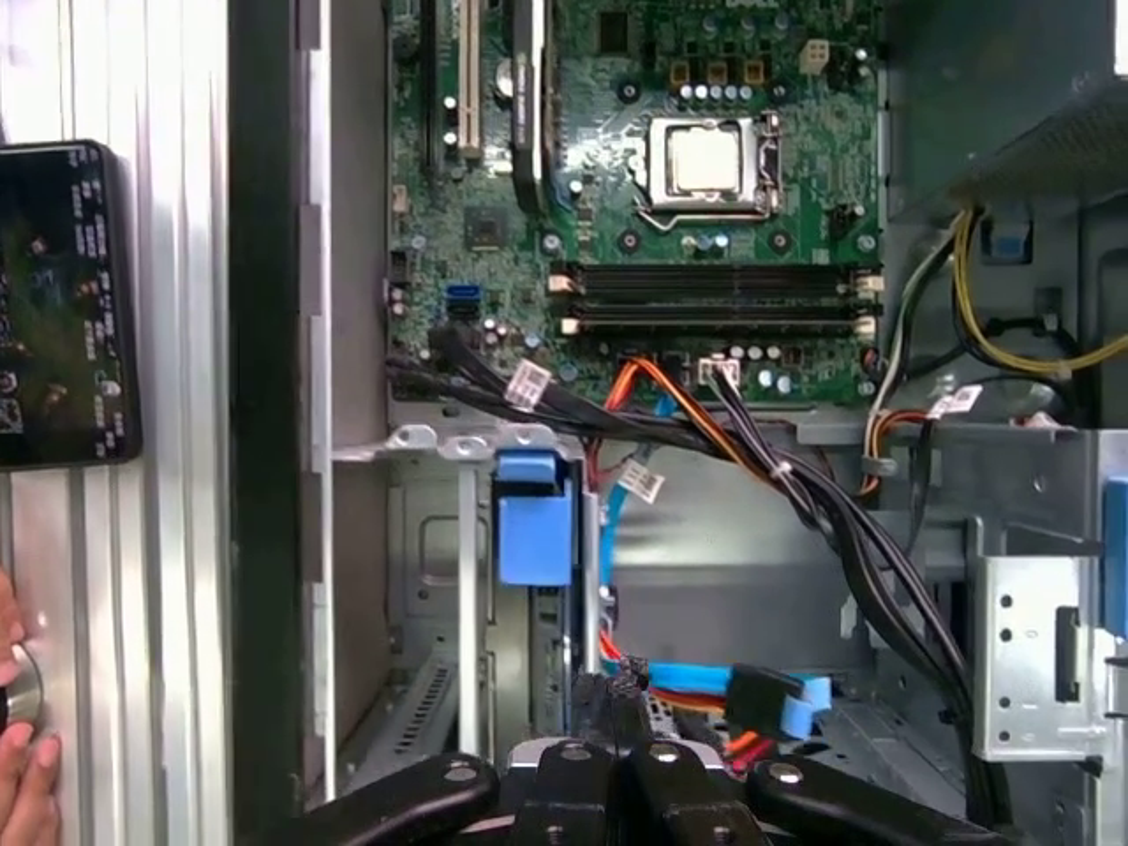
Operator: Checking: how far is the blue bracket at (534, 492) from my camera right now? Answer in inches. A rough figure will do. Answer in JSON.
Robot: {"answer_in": 8}
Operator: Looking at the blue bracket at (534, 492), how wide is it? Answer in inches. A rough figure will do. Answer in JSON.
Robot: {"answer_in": 1}
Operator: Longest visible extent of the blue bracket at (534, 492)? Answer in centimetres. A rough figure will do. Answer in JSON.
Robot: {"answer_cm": 4}
